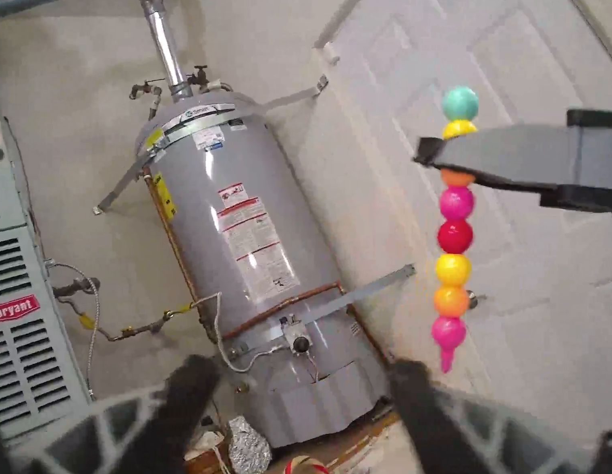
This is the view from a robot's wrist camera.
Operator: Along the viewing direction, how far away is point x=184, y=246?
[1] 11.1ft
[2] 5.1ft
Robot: 2
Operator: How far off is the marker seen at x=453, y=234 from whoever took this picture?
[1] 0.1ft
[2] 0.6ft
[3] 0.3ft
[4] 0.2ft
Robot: 2
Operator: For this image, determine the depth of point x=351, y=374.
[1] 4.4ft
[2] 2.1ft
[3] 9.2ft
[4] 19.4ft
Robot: 1
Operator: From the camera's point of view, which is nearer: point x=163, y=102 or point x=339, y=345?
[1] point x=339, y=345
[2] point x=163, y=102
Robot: 1
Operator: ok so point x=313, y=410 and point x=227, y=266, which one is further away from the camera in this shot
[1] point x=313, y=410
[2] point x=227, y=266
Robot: 2
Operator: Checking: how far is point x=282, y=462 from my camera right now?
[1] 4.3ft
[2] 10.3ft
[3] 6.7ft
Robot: 1
